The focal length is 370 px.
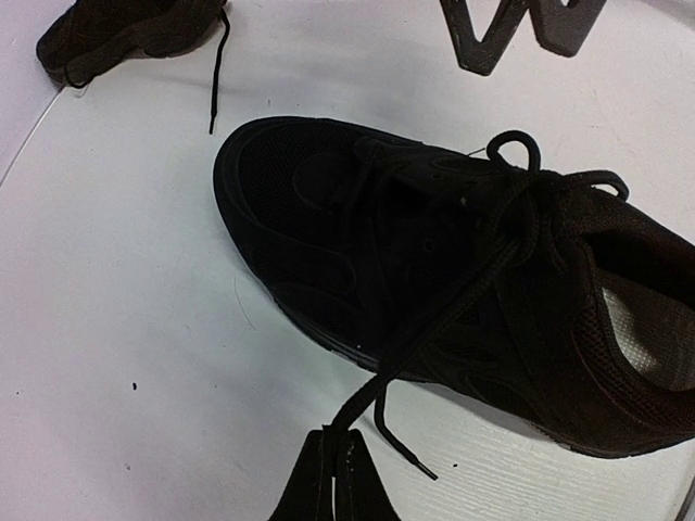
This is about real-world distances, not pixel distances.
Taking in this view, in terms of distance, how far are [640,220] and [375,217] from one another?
0.097 m

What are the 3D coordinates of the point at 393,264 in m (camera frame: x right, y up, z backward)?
(0.020, -0.004, -0.130)

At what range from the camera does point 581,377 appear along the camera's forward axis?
0.091 meters

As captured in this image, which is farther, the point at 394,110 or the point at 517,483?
the point at 394,110

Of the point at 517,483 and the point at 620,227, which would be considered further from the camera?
the point at 517,483

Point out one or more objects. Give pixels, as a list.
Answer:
- black lace (434,327)

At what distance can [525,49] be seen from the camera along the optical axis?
9.28 inches

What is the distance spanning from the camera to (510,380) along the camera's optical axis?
0.109 m

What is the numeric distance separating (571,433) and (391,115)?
211 mm

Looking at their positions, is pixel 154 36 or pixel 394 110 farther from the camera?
pixel 154 36

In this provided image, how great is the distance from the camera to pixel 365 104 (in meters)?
0.243

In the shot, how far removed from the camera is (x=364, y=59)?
25.7 cm

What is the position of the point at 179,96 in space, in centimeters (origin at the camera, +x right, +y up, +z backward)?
(-14.0, 13.9, -28.6)

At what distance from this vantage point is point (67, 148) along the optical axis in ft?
1.007

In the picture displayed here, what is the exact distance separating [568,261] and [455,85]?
0.623 feet

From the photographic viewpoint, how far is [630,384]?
3.29 inches

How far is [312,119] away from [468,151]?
0.339 feet

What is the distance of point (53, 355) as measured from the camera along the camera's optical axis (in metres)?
0.232
